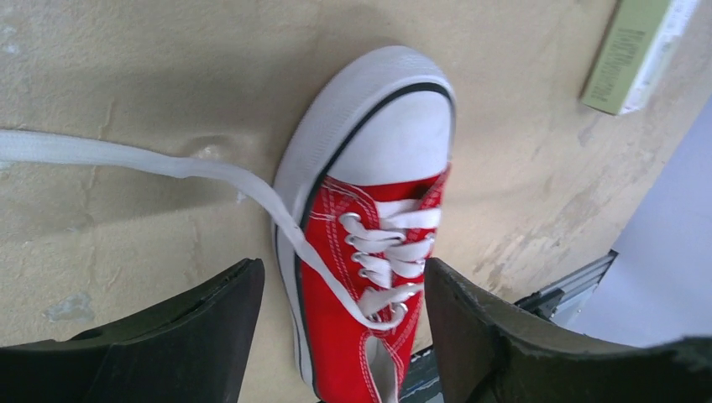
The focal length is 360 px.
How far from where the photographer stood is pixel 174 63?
129 mm

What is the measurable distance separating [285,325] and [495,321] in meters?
0.187

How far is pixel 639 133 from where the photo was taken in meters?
0.441

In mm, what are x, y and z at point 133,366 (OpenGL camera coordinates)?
(-40, -28, -63)

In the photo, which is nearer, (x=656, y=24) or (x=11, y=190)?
(x=11, y=190)

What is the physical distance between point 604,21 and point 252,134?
281 millimetres

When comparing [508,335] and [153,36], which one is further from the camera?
[153,36]

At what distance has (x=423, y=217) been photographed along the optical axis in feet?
0.591

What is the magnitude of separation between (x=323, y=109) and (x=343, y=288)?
3.87 inches

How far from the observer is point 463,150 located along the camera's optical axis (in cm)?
25.3

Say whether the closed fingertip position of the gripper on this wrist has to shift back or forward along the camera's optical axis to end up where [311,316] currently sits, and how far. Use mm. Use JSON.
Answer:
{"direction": "forward", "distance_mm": 53}

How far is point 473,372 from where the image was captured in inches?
3.39

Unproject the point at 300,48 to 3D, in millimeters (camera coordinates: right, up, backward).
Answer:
(-26, 66, -152)

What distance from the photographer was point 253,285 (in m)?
0.133

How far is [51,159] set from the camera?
12.2 centimetres

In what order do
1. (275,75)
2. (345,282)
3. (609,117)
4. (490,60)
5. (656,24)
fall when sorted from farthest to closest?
(609,117) > (656,24) > (490,60) > (345,282) > (275,75)

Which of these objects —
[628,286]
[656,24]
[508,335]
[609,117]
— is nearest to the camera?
[508,335]

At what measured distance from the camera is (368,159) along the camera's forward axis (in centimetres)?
14.9

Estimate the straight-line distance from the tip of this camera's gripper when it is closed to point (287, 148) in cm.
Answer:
5.8

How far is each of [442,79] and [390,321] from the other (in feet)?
0.435

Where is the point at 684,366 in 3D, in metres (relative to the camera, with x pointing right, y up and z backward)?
(0.032, -0.016, -0.035)

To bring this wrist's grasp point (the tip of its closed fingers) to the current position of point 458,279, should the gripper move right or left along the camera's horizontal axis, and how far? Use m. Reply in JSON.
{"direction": "right", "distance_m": 0.039}

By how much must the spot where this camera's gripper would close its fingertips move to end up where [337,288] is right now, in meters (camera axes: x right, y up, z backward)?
(-0.005, -0.019, -0.044)

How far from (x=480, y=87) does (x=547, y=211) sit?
232 millimetres

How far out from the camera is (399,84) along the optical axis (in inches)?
5.48

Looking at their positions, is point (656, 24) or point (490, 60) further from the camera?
point (656, 24)

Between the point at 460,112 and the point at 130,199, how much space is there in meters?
0.188
